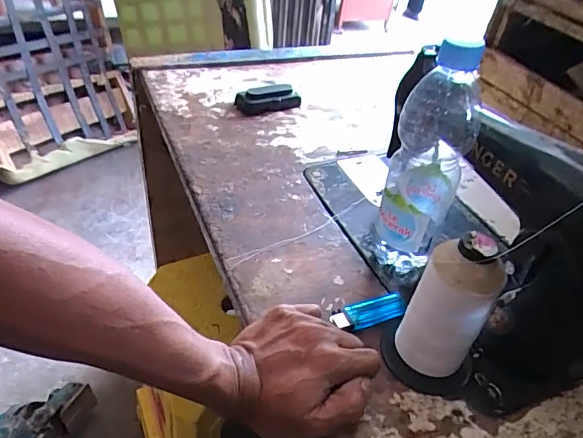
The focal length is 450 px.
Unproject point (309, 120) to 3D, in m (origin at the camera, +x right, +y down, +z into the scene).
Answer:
(0.029, -0.159, 0.729)

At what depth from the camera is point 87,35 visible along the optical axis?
5.172ft

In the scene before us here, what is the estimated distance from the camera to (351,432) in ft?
1.149

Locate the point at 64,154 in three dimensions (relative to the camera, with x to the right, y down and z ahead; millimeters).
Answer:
(-793, -226, 1576)

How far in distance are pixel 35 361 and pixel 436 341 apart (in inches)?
43.29

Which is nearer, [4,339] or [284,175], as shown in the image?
[4,339]

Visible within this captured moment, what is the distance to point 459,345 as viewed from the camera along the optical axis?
35.8 centimetres

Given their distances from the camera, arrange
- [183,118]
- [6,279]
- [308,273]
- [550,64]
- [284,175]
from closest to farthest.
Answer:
[6,279]
[308,273]
[284,175]
[183,118]
[550,64]

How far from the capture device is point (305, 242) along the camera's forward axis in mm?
508

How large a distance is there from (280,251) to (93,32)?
1.446 m

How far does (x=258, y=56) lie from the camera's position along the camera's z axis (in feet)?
2.819

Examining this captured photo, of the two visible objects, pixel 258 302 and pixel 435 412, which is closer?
pixel 435 412

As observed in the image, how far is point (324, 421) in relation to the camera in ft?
1.070

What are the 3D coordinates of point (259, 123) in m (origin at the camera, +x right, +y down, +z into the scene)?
(-0.049, -0.146, 0.691)

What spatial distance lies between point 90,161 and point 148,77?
102.2 cm

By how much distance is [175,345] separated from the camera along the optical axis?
0.294 meters

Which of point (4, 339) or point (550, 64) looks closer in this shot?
point (4, 339)

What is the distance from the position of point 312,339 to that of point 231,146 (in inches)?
13.99

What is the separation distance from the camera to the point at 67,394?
963mm

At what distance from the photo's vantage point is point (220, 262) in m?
0.476

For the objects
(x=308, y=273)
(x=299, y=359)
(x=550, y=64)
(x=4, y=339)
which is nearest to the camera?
(x=4, y=339)

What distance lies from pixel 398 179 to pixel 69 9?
1.572 meters

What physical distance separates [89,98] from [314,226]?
1409 millimetres
